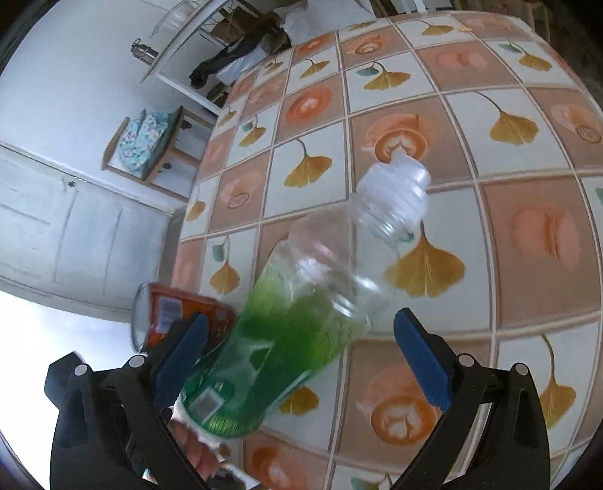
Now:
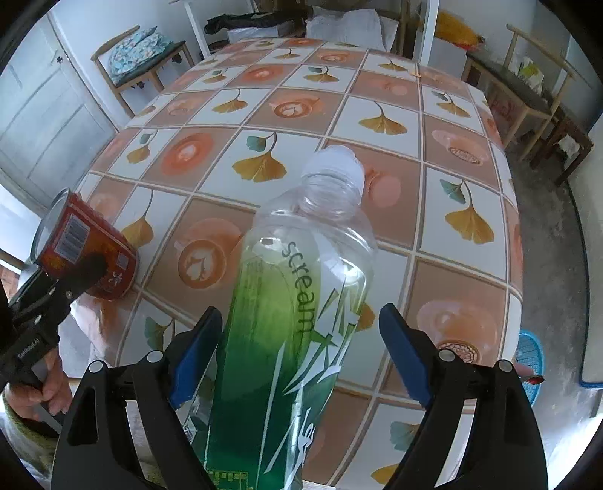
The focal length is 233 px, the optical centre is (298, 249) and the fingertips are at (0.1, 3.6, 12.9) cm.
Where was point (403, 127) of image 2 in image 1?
[530, 121]
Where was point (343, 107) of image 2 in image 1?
[455, 117]
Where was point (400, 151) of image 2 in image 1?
[549, 167]
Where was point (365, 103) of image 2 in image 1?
[470, 99]
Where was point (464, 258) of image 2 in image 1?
out of view
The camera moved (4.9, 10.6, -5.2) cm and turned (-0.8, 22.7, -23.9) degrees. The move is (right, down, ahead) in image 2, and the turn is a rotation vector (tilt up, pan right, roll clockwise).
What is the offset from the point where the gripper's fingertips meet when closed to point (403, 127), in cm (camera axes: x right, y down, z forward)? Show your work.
Same point in image 1: (530, 121)
Lens distortion: too large to triangulate
Estimated depth ≈ 21.4 cm
Right of the camera ≈ 11.7 cm
Down from the camera ≈ -13.5 cm
From the fingertips = (right, down, depth) - fingertips = (11.7, -13.5, 21.4) - (0.1, 3.6, 12.9) = (11.6, -17.1, 8.5) cm
Between the fingers? no
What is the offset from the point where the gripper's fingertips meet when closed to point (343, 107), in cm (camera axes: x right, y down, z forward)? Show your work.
Same point in image 1: (455, 117)
Lens distortion: too large to triangulate
Estimated depth ≈ 23.6 cm
Right of the camera ≈ 5.3 cm
Down from the camera ≈ -16.9 cm
From the fingertips = (right, down, depth) - fingertips = (5.3, -16.9, 23.6) - (0.1, 3.6, 12.9) = (5.2, -20.5, 10.7) cm
Between the fingers? no
